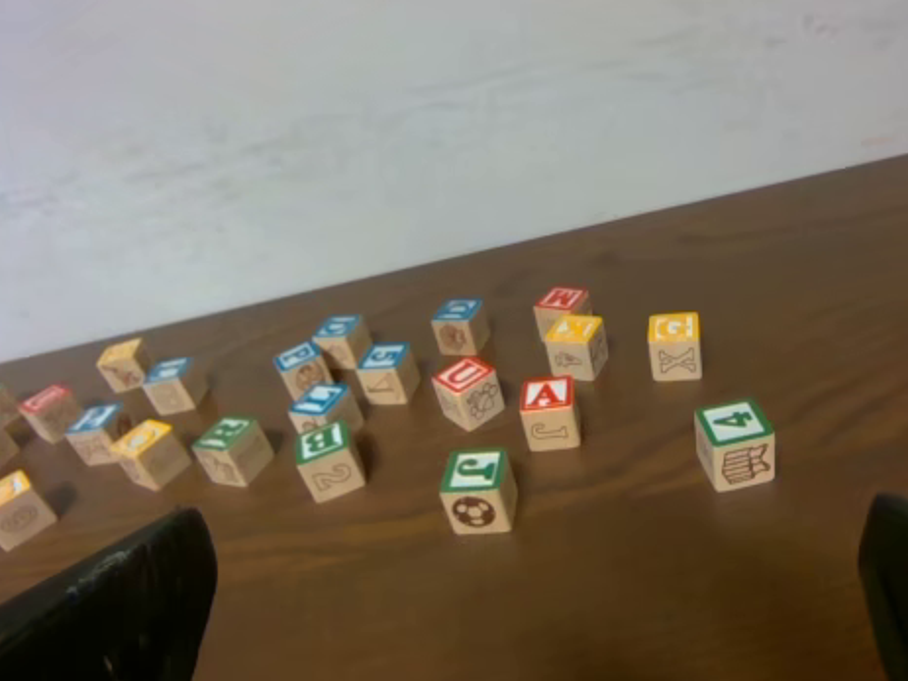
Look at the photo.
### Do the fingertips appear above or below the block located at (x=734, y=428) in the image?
Below.

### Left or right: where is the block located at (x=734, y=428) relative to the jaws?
Right.

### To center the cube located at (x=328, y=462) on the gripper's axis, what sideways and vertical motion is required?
0.111 metres left, 0.143 metres down.

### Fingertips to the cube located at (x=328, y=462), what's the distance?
0.284 metres.

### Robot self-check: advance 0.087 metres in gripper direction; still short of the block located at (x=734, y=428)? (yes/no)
Yes.

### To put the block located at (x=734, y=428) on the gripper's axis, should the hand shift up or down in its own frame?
Down.

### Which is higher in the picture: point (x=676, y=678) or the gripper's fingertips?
The gripper's fingertips.

